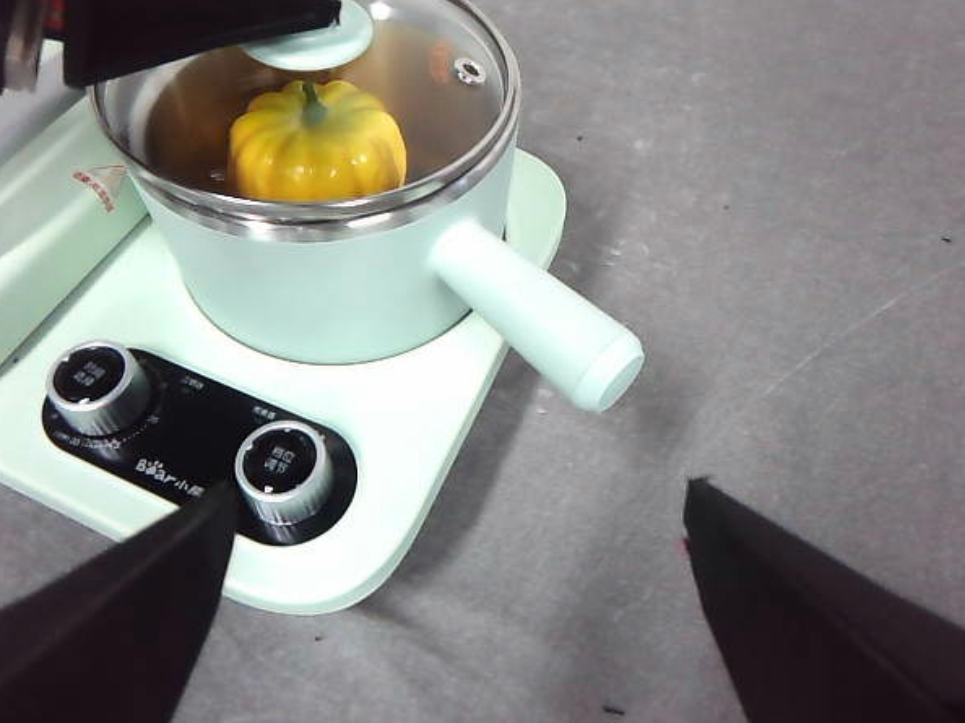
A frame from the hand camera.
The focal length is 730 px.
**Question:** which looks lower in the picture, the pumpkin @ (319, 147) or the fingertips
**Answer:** The fingertips

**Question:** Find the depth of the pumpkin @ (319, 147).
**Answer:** About 0.318 metres

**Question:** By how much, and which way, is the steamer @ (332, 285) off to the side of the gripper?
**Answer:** Left by 0.047 metres

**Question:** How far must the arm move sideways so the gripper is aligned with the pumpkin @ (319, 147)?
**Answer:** Left by 0.061 metres

